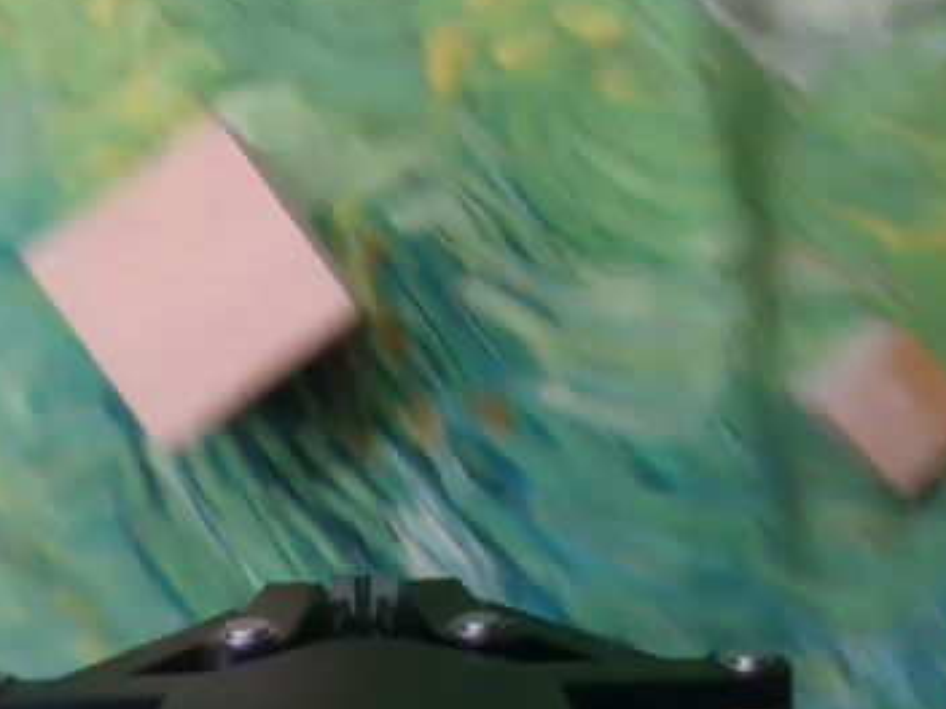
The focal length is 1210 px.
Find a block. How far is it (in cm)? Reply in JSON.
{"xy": [888, 398], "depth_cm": 35.4}
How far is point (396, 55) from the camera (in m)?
0.360
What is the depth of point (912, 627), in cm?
35.2
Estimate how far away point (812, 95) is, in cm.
35.6
